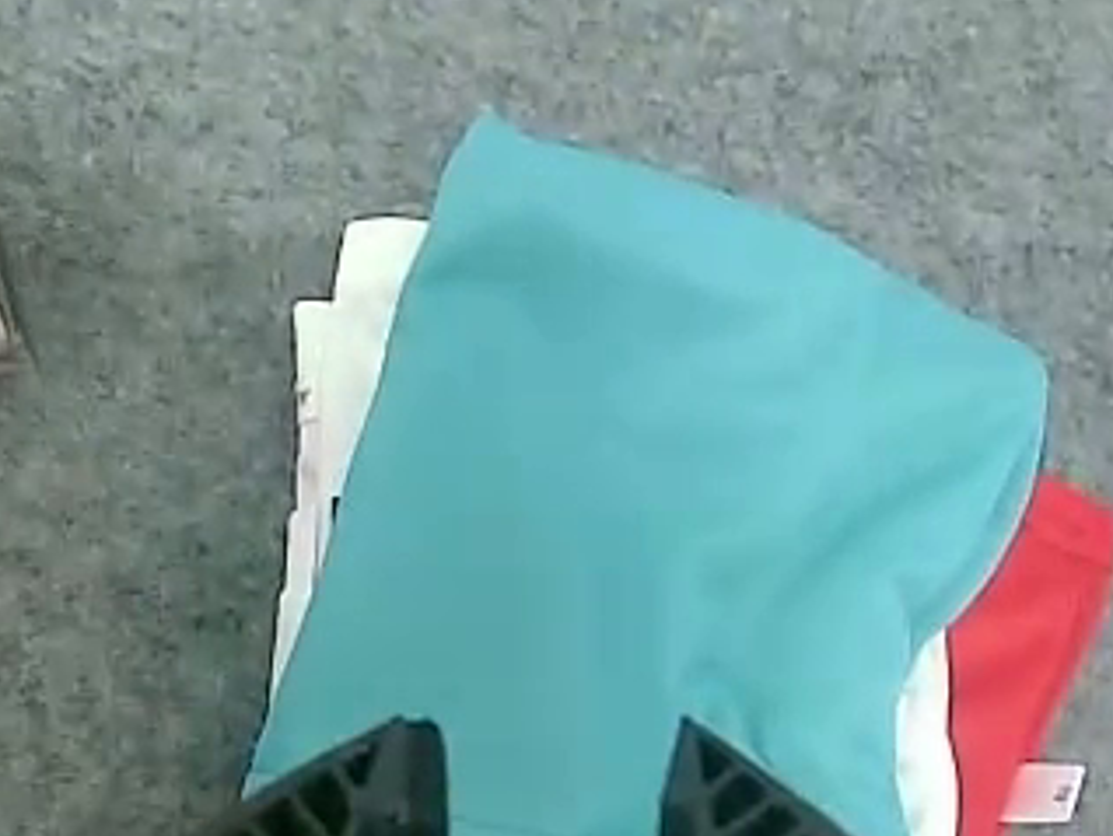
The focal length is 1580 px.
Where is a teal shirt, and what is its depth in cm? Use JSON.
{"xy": [687, 459], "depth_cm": 32.2}
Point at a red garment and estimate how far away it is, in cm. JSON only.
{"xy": [1023, 634], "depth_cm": 35.6}
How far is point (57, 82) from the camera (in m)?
0.350
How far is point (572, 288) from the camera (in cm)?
32.2
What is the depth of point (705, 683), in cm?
30.6
